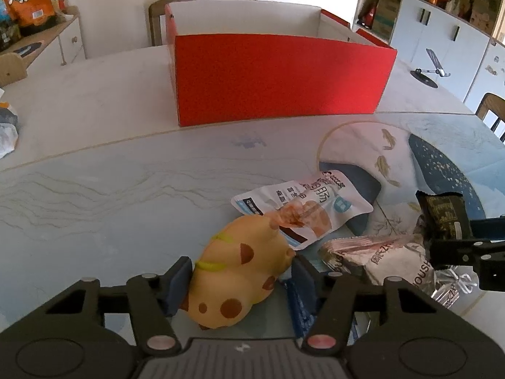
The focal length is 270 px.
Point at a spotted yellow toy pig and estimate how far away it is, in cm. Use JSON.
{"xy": [237, 275], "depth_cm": 13.8}
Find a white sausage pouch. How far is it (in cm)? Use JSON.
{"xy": [303, 209], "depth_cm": 21.3}
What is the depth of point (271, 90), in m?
0.29
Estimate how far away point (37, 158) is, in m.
0.25
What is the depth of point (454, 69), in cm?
153.8
